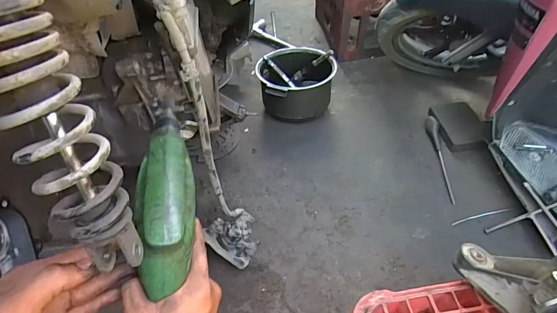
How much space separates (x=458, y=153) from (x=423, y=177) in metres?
0.14

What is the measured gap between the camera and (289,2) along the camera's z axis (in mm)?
1686

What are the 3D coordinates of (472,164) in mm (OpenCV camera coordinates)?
(513, 22, 948)

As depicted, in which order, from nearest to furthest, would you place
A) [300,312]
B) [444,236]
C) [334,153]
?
[300,312] < [444,236] < [334,153]

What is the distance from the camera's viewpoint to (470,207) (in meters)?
0.90

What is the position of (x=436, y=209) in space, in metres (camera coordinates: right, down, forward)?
(0.389, 0.130, 0.884)

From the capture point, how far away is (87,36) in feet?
1.63

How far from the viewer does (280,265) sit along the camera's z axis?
797 millimetres

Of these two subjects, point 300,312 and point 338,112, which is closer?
point 300,312

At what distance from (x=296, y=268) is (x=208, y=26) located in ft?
1.79

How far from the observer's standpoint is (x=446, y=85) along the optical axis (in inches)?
47.81

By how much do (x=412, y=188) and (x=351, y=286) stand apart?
31.6cm

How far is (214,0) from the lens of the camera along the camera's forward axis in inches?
27.99

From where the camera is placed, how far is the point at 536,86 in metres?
0.77

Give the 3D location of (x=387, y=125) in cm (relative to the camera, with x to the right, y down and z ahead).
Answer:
(33.2, -9.5, 109.1)

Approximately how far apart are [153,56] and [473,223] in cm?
79.0

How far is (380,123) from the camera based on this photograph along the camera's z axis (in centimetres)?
109.6

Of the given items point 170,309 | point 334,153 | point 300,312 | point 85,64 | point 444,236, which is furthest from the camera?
point 334,153

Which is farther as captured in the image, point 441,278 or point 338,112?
point 338,112

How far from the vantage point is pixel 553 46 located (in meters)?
0.65

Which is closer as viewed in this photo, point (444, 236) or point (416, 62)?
point (444, 236)

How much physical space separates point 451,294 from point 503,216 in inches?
17.97

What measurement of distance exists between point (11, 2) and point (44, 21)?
0.02m
